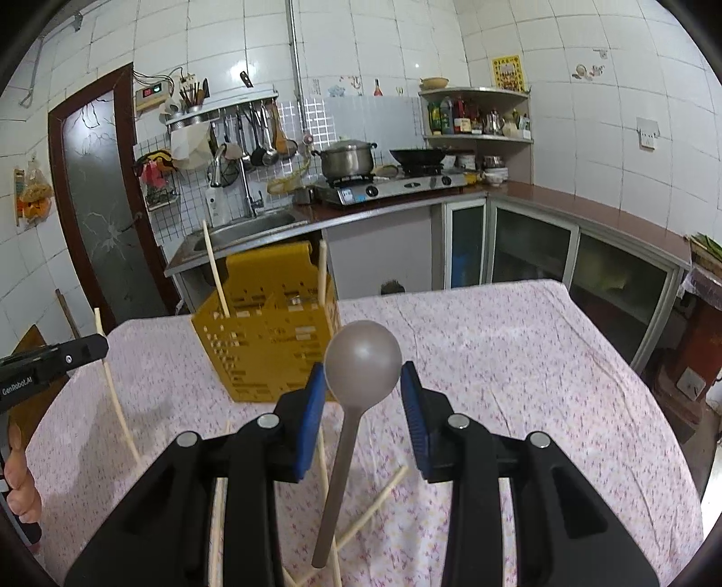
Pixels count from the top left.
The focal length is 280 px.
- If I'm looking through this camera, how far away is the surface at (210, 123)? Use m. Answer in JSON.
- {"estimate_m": 1.012}
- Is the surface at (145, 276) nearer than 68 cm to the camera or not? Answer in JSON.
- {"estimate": false}
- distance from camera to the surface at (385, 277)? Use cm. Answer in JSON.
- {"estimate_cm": 130.1}
